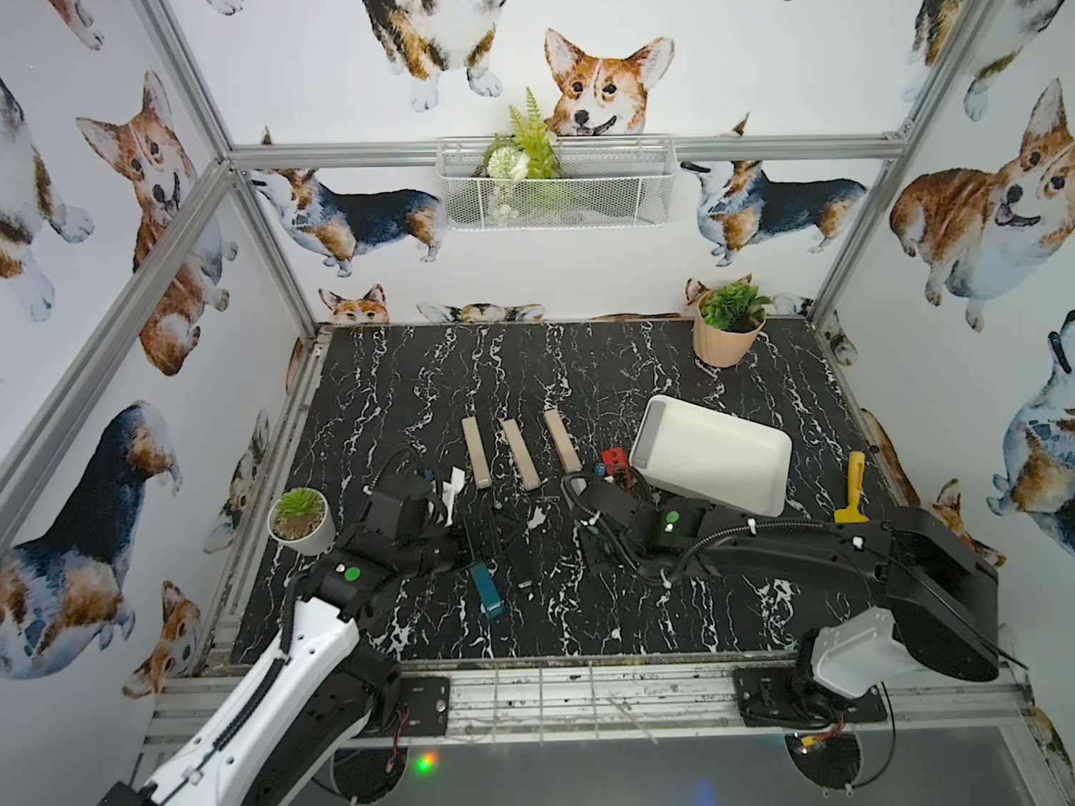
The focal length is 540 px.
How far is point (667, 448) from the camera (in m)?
1.038
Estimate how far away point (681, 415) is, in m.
1.044
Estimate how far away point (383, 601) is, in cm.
56.5
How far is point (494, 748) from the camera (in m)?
0.745
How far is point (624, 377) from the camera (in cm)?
114.4
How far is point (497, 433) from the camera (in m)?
1.052
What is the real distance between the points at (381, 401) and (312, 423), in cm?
13.8
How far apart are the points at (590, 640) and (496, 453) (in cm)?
36.4
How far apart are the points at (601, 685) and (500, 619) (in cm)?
17.5
